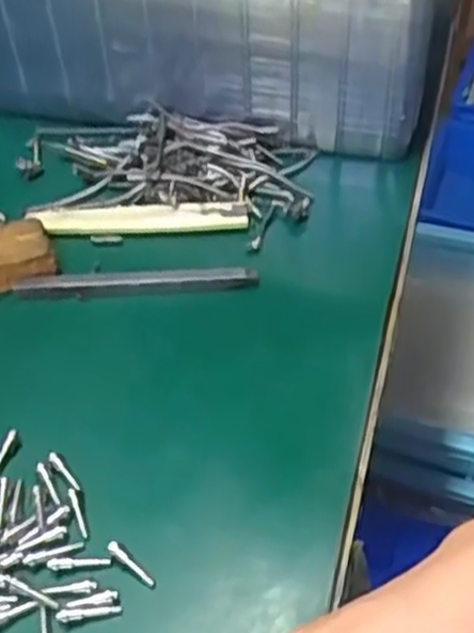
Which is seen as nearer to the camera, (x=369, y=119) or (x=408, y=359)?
(x=369, y=119)

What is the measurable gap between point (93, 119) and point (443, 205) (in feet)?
3.068

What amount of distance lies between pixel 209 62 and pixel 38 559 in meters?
0.303

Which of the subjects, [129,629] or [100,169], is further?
[100,169]

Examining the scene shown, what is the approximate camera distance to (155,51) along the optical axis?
0.511 m

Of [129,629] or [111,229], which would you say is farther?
[111,229]

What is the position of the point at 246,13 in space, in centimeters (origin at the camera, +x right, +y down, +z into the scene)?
(0.7, -15.6, 48.4)

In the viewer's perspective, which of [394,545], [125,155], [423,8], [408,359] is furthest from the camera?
[394,545]

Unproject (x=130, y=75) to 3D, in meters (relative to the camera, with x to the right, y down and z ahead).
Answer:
(-0.059, -0.135, 0.527)

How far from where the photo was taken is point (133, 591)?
0.321 meters

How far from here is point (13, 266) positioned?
443 mm

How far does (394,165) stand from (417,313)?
0.302 m

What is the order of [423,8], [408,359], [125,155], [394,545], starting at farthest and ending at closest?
1. [394,545]
2. [408,359]
3. [125,155]
4. [423,8]

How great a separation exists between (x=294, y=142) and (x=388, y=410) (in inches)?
11.81

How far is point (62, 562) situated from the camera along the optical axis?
329mm

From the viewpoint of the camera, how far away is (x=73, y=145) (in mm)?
546

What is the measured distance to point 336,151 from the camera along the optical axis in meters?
0.534

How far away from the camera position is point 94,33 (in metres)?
0.508

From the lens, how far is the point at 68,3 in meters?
0.498

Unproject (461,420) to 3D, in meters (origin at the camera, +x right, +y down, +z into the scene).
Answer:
(0.208, 0.095, 0.751)

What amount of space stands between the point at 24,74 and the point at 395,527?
552 millimetres

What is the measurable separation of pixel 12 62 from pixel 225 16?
0.132 metres

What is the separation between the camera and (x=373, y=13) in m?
0.470
